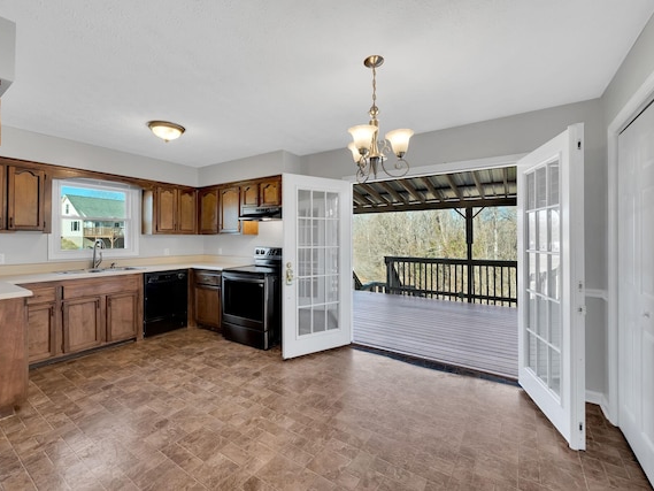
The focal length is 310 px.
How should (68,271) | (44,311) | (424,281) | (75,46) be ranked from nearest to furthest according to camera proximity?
(75,46), (44,311), (68,271), (424,281)

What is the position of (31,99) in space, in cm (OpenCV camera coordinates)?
(-264, -130, 266)

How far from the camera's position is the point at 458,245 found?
911 centimetres

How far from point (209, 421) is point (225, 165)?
3788mm

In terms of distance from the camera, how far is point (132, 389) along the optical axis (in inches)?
109

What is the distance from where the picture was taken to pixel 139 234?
15.3 ft

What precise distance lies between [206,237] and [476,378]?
4.62 metres

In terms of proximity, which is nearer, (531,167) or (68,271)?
(531,167)

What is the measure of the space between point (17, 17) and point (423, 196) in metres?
6.86

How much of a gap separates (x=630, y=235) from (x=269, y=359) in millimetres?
3312

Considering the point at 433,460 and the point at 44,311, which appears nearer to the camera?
the point at 433,460

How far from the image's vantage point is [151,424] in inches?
88.2

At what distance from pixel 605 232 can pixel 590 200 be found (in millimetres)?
283

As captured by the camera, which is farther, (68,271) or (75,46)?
(68,271)

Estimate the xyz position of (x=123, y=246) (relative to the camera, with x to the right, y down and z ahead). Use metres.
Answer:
(-3.06, 0.02, 4.53)

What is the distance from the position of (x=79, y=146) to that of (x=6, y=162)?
794 millimetres

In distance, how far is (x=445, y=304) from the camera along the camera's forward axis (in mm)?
6387

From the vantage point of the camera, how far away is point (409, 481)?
1781mm

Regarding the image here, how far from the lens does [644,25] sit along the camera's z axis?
1.85 meters

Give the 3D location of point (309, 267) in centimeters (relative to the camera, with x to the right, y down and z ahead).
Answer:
(-22, 27, 377)

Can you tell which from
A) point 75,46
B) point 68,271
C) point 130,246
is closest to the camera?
point 75,46

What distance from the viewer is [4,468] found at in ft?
5.80

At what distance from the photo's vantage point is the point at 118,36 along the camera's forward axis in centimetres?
184
